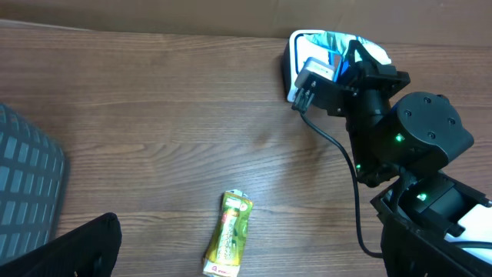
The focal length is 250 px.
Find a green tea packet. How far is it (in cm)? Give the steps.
Location: (226, 247)
Edges: (215, 231), (246, 238)
Span in the image = √((246 - 215)² + (238 - 231)²) = 32 px
Real span ≈ 5.4 cm
Distance from the camera = focal length · real span / span in the image = 250 · 5.4 / 32 = 42.2 cm
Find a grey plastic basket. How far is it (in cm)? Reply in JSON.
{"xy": [33, 160], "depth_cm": 32.8}
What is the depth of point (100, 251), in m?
0.071
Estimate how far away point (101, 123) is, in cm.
47.2
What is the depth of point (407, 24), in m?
0.556
